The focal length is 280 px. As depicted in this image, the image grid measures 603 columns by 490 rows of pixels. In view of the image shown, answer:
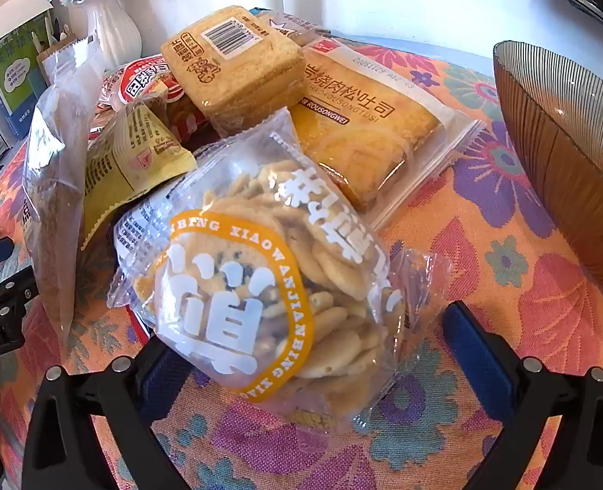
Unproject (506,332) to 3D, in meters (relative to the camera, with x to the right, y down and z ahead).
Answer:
(0.087, 0.039, 0.093)

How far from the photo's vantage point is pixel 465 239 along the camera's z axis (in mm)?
120

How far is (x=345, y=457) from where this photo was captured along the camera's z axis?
7.8 centimetres

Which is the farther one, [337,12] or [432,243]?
[337,12]

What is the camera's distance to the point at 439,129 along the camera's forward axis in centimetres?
12.1

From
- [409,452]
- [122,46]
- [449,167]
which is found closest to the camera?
[409,452]

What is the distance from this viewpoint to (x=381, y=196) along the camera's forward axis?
120 millimetres

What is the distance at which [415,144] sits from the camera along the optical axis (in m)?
0.118

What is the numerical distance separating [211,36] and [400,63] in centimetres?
19.1

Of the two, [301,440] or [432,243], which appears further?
[432,243]

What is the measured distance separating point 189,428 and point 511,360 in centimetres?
11.5

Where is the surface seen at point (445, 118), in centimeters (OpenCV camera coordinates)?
(7.5, -6.6, 12.3)

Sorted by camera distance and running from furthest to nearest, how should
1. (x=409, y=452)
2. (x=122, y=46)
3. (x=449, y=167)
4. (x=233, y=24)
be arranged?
(x=122, y=46) → (x=449, y=167) → (x=233, y=24) → (x=409, y=452)

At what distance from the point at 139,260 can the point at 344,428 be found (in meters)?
0.093

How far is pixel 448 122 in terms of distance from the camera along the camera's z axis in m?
0.124

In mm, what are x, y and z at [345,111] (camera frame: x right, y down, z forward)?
(21, -65, 126)

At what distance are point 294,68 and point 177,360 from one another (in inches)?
4.90

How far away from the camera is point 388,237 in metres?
0.125

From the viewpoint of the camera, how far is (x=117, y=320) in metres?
0.111

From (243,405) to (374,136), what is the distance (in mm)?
127

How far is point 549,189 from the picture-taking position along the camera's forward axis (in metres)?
0.087

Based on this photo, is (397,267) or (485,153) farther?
(485,153)

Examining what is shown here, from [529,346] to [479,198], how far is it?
0.085 meters
